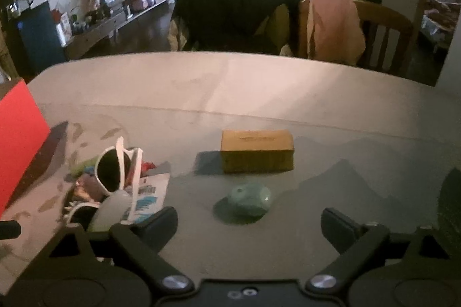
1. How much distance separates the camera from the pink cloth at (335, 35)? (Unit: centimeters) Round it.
~81 cm
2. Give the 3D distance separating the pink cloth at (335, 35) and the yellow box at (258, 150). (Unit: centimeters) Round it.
~78 cm
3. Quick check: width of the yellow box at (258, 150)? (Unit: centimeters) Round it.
~4 cm
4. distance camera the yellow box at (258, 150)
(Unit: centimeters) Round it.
~23 cm
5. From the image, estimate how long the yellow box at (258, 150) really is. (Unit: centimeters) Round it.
~7 cm
